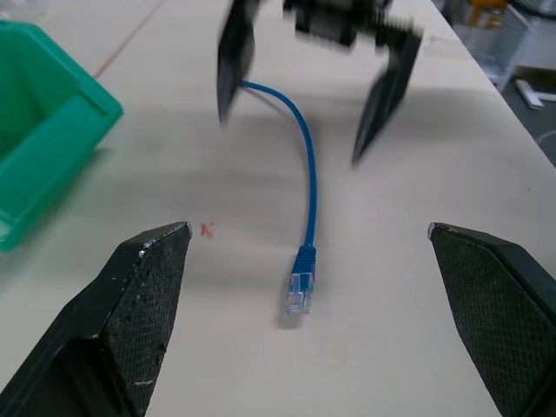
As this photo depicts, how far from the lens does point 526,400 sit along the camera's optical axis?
2.43 inches

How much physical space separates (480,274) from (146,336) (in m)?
0.074

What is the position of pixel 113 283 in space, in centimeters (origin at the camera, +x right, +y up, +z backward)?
(-3.1, -1.4, -6.3)

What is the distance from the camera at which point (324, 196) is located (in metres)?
0.222

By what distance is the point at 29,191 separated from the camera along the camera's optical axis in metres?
0.167

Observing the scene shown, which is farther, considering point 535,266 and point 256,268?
point 256,268

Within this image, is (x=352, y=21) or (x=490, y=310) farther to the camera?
(x=352, y=21)

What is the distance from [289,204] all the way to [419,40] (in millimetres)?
115

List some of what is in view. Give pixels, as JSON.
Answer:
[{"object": "thin blue cable", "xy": [313, 186]}]

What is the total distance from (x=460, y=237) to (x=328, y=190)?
0.142 meters

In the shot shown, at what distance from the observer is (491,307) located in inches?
2.85

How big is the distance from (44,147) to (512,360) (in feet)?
0.706

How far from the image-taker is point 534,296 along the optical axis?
2.44 inches

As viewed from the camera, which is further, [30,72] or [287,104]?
[287,104]

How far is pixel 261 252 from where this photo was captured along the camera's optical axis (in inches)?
7.50

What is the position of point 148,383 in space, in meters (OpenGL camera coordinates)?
(-0.027, -0.036, -0.069)

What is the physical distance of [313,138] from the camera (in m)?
0.262

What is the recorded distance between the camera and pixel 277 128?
26.7 cm
